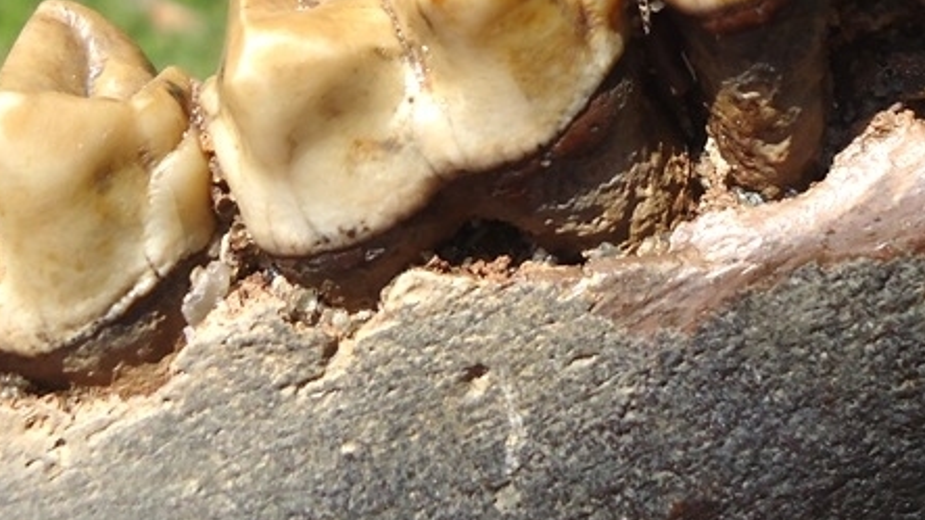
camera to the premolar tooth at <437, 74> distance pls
5.6 inches
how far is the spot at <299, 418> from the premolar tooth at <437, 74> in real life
0.8 inches
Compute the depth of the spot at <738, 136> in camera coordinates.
5.8 inches
